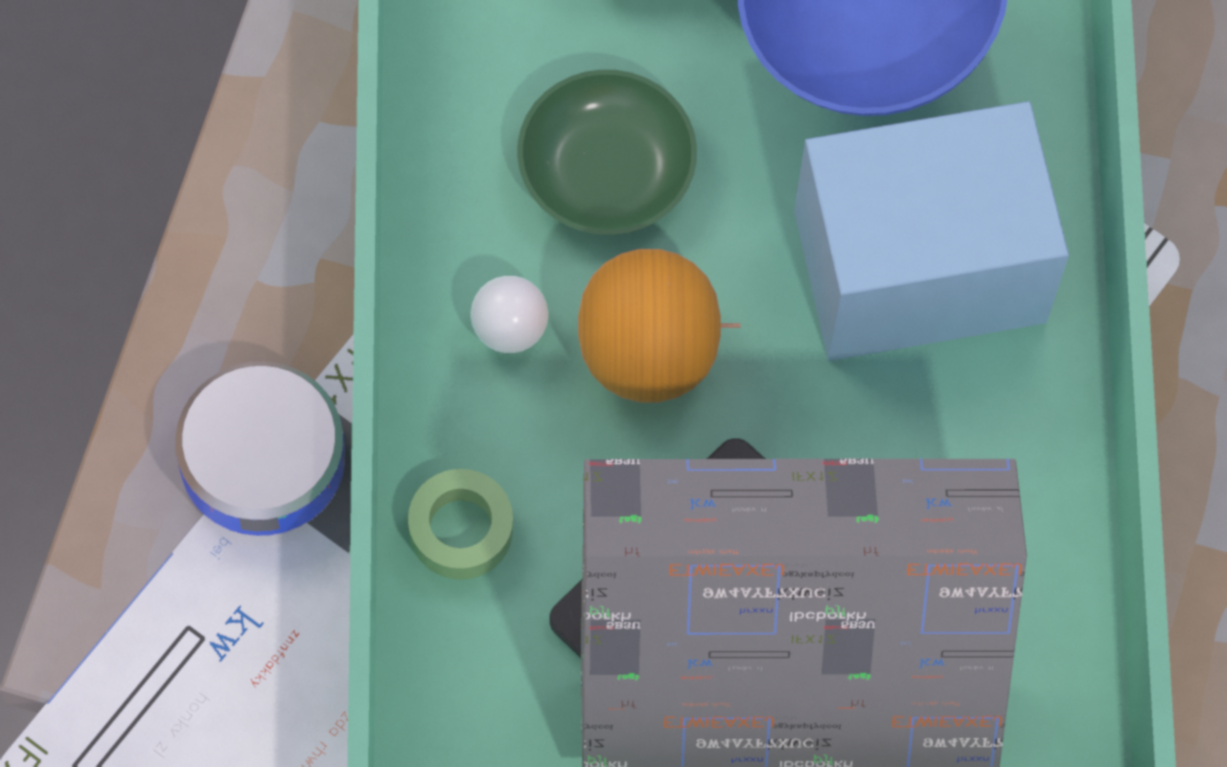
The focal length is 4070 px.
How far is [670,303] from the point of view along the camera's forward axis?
203.9cm

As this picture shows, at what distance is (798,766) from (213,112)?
47.6 centimetres

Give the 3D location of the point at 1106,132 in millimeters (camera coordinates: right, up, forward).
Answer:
(258, 131, 2128)

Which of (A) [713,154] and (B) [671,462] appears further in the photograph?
(A) [713,154]

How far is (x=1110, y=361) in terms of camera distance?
211.5 cm

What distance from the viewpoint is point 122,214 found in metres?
3.162

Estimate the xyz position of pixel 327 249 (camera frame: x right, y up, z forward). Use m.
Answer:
(-0.150, 0.070, 2.133)

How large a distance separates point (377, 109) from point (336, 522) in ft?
0.698

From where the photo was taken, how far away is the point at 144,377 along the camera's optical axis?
210.6 cm

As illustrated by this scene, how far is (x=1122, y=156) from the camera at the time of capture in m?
2.078

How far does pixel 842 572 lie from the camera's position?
1903 millimetres

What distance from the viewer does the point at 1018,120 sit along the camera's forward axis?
205.9cm

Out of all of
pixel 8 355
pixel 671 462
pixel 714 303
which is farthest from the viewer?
pixel 8 355

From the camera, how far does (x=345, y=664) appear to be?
6.738 ft

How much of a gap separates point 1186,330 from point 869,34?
22.6cm

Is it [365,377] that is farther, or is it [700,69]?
[700,69]

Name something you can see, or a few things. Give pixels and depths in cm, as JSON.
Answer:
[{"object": "bowl", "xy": [607, 151], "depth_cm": 214.8}]

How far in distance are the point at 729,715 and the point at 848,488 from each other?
13.5 cm
